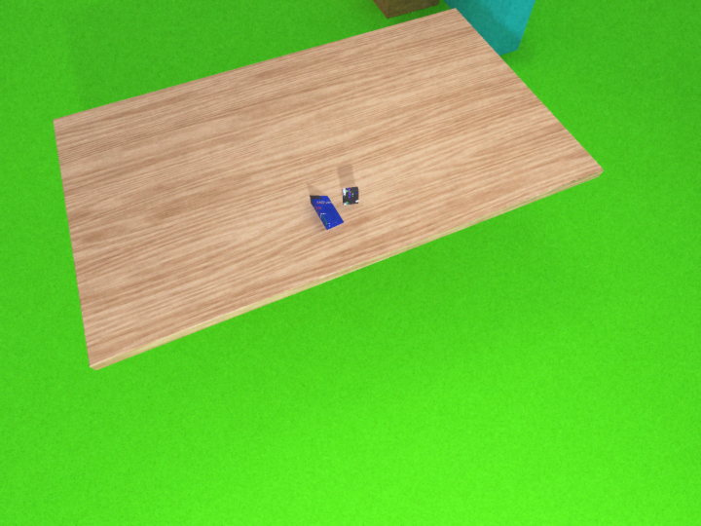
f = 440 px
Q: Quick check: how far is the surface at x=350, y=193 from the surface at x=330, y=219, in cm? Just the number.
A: 7.9
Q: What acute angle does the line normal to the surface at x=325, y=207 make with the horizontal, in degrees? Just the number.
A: 58
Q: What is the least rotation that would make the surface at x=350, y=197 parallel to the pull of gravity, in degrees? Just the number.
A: 0
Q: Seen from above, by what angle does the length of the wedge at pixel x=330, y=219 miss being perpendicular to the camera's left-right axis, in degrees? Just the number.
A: 27
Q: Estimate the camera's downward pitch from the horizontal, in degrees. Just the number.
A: 61
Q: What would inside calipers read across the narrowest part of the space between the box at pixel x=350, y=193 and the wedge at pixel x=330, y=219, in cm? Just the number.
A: 2.1
